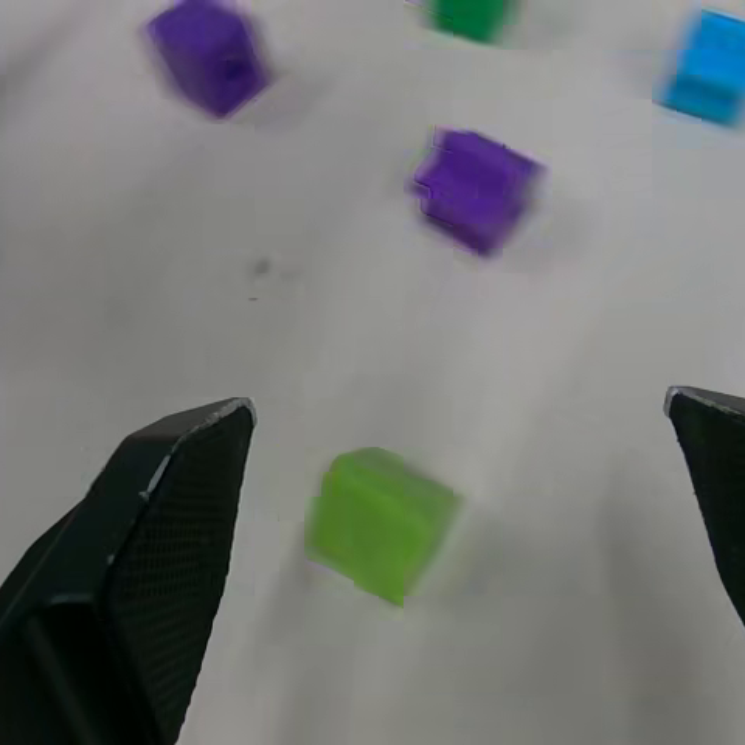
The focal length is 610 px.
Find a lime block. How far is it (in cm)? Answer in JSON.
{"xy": [379, 523], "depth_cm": 13.6}
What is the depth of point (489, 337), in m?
0.183
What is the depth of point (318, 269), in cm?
19.8
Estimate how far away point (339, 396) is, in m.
0.173
